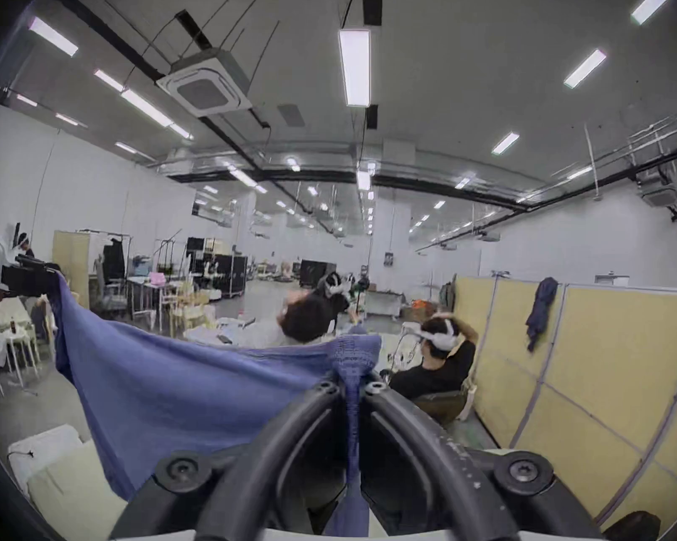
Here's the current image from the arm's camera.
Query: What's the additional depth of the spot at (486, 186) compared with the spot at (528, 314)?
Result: 4.75 metres
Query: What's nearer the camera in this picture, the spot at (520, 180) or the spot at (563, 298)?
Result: The spot at (563, 298)
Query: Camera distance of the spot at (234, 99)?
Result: 2.36 metres
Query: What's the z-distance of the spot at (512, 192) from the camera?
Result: 6.07 metres
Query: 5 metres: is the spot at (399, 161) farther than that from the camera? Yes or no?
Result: Yes
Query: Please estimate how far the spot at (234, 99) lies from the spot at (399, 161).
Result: 5.15 metres
